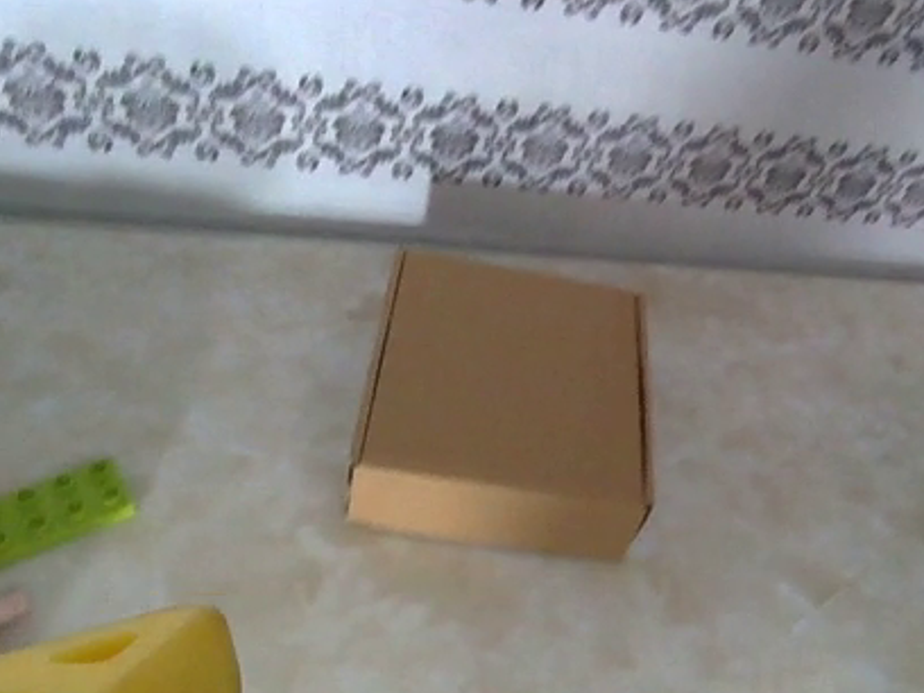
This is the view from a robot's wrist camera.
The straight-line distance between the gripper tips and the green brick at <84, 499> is 41.4 cm.
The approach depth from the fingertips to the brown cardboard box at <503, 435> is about 31.8 cm.
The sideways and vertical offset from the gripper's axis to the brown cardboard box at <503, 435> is 5.1 cm to the left and 17.7 cm down.
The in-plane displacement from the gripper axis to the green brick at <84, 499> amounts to 24.8 cm to the left and 18.6 cm down.
